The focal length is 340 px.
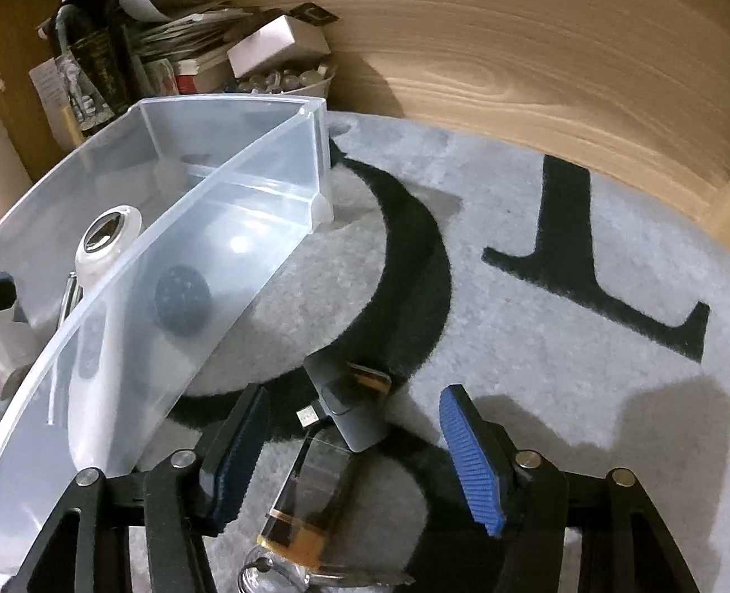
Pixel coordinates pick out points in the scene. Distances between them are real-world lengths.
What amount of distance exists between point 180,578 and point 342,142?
0.906 feet

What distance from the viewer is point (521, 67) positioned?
0.23 metres

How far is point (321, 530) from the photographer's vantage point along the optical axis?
9.5cm

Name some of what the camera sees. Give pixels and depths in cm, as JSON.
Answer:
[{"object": "grey flat dongle", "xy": [345, 401], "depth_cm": 12.4}, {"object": "bin", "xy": [184, 272], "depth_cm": 11.3}]

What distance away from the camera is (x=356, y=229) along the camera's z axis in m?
0.20

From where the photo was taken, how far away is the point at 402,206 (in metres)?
0.21

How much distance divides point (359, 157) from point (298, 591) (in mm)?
259

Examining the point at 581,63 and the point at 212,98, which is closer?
the point at 212,98

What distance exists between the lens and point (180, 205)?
0.327 ft

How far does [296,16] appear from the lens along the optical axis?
232 millimetres

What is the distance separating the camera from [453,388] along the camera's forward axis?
4.35 inches

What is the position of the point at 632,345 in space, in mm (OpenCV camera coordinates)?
(146, 25, 145)

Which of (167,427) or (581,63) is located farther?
(581,63)

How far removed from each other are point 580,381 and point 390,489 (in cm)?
10.0

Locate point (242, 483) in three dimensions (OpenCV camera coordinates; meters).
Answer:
(-0.032, 0.049, 0.076)

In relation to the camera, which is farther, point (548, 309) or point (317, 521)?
point (548, 309)

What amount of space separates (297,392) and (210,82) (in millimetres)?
302

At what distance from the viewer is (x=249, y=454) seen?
8.5cm
